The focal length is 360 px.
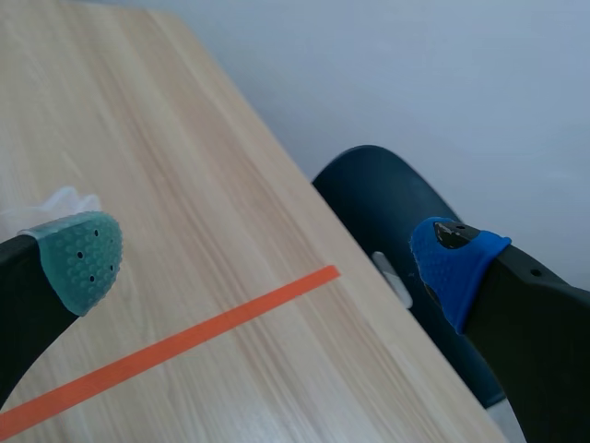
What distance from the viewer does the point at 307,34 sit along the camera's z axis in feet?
3.255

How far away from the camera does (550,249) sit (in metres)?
1.333

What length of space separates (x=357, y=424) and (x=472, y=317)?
0.350 m

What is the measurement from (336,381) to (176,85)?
543 mm

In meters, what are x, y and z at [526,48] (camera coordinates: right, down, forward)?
(0.575, -0.435, 0.905)

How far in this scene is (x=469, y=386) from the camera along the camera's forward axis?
48.3 cm

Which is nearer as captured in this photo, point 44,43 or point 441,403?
point 441,403

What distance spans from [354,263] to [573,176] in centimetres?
99.5

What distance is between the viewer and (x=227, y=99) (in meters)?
0.665

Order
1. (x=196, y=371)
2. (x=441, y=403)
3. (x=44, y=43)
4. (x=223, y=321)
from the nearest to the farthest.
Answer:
(x=196, y=371), (x=223, y=321), (x=441, y=403), (x=44, y=43)

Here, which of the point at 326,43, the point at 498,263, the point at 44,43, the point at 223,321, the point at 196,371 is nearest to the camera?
the point at 498,263

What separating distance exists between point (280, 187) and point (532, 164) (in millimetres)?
943

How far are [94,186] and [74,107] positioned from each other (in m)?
0.152

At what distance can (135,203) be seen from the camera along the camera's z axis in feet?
1.474

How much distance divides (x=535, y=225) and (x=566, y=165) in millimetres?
260

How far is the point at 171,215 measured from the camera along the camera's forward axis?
45.9cm

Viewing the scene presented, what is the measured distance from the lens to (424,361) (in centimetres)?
46.8

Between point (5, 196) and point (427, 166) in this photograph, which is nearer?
point (5, 196)

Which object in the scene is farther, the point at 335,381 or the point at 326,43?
the point at 326,43

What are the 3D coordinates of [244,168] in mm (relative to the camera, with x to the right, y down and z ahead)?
(-88, -80, 566)

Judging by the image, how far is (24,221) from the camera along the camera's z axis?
0.381 metres

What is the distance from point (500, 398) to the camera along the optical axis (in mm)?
469

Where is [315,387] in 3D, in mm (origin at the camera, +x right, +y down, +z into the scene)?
(16, 183, 392)
